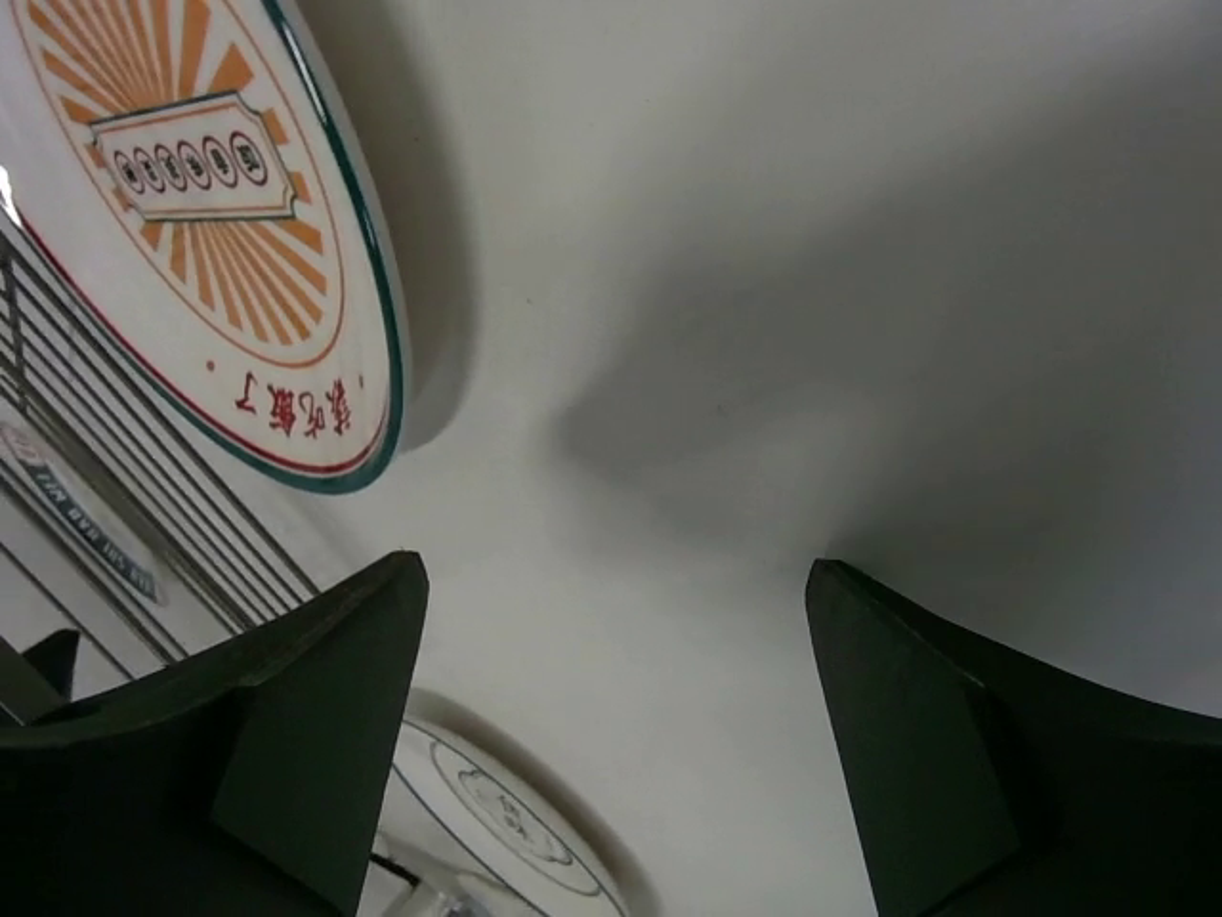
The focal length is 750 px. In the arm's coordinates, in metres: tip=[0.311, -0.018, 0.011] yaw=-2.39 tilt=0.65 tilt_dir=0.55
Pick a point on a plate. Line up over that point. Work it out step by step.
Plate: pixel (180, 153)
Going straight down, the gripper lands at: (677, 507)
Error right in the picture ≈ -0.153 m
Error up in the picture ≈ 0.047 m
Picture right, in the arm's axes = (cos(yaw), sin(yaw)) = (cos(-2.39), sin(-2.39)) = (-0.731, -0.683)
Picture up, in the arm's axes = (-sin(yaw), cos(yaw)) = (0.683, -0.731)
Move = error right × picture right + error up × picture up = -0.153 × (-0.731, -0.683) + 0.047 × (0.683, -0.731) = (0.144, 0.070) m
New position = tip + move = (0.311, -0.018) + (0.144, 0.070) = (0.455, 0.052) m
Length of the move = √(0.144² + 0.070²) = 0.160 m
Lined up already (within 0.02 m)? 0.160 ≥ 0.02, so no
